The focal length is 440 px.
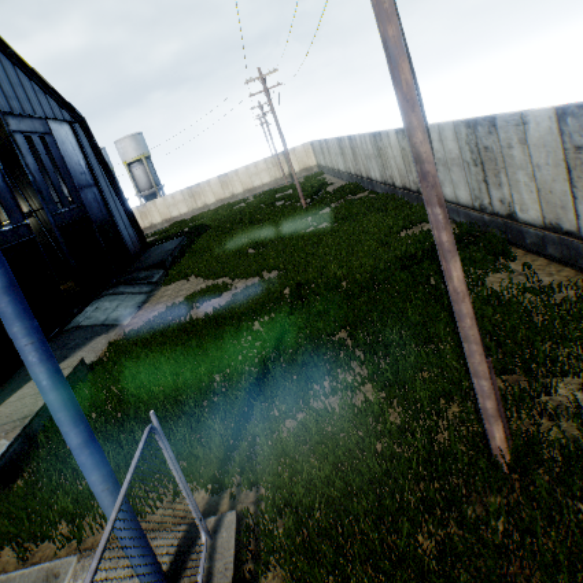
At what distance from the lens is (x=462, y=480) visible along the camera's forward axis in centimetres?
648

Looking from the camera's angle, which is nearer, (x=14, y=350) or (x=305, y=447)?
(x=305, y=447)

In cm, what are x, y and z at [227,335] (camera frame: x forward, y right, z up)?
(1335, -202, -131)

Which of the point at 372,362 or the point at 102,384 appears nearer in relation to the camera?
the point at 372,362

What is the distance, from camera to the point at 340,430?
26.5 ft

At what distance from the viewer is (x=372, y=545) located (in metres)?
5.72

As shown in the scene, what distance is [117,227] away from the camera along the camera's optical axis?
98.0 ft

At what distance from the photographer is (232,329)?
13650 mm

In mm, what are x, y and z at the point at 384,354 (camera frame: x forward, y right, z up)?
(9754, 1924, -1313)

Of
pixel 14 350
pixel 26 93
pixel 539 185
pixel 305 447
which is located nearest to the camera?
pixel 305 447

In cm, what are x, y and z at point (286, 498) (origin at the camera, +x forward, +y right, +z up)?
(688, -13, -310)

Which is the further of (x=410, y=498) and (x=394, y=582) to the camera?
(x=410, y=498)

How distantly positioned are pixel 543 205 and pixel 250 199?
40546 millimetres

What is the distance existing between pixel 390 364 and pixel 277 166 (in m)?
46.8

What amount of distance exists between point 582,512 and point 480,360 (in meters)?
1.81

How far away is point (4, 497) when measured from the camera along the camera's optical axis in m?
8.85

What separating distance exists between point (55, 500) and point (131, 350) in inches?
251

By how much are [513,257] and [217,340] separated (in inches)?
337

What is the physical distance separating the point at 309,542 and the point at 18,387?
12.1 m

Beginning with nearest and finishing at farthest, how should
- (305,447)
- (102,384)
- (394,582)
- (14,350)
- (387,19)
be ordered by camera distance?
(387,19) → (394,582) → (305,447) → (102,384) → (14,350)

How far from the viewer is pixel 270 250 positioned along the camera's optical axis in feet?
69.7

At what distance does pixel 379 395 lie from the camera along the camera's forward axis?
835cm

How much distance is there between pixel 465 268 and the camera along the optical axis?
13.2 metres
